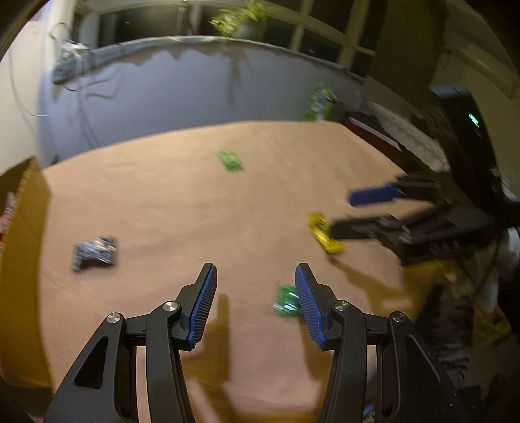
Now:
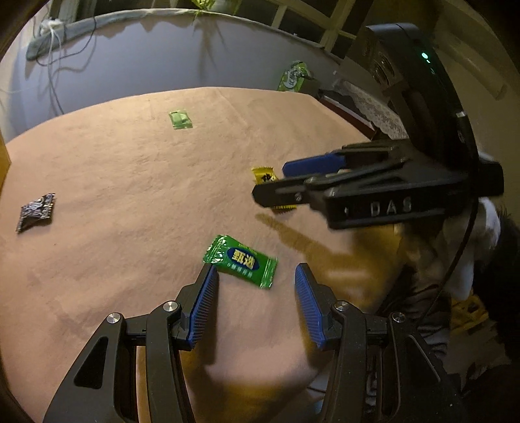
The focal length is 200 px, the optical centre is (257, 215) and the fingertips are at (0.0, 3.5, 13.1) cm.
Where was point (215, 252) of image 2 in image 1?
[287, 297]
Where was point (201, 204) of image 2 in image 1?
[267, 252]
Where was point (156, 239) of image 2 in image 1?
[233, 287]
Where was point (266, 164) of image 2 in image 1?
[317, 208]
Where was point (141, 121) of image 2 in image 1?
[192, 162]
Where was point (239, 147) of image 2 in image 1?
[289, 191]
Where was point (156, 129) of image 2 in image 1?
[209, 171]
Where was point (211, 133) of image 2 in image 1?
[261, 176]
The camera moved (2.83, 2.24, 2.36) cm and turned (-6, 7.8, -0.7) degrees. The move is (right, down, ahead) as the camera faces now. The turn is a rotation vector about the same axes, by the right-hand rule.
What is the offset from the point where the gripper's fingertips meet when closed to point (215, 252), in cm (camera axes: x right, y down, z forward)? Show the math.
In image 1: (287, 297)
Lens distortion: too large to triangulate
Depth by eye ≈ 12.3 cm
Right of the camera = (x − centre x) × depth ÷ focal length = (215 − 257) × 12.3 ÷ 200 = -2.6 cm
Down from the camera = (y − centre y) × depth ÷ focal length = (252 − 215) × 12.3 ÷ 200 = 2.3 cm
Offset = (right, down, depth) − fingertips = (-2.6, 2.3, 12.3) − (0.0, 3.5, 13.1) = (-2.6, -1.2, -0.8) cm
Is that point where the fingertips would close? maybe
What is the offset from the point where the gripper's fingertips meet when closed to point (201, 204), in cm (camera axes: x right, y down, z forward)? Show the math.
In image 1: (267, 252)
Lens distortion: small
With the camera's turn undone = (267, 252) rotated by (6, -7.8, 0.7) degrees = (239, 231)
Disparity in x = 239 − 201 = 38 px
Pixels from centre = 239 − 257 = -18 px
Depth = (focal length × move right − pixels from centre × move ahead) ÷ disparity = (200 × 2.83 − (-18) × 2.36) ÷ 38 = (566 − (-42.48)) ÷ 38 = 608.48 ÷ 38 = 16.0 cm
Right of the camera = (x − centre x) × depth ÷ focal length = (201 − 257) × 16.0 ÷ 200 = -4.5 cm
Down from the camera = (y − centre y) × depth ÷ focal length = (204 − 215) × 16.0 ÷ 200 = -0.9 cm
Offset = (right, down, depth) − fingertips = (-4.5, -0.9, 16.0) − (0.0, 3.5, 13.1) = (-4.5, -4.4, 2.9) cm
Is that point where the fingertips would close? no
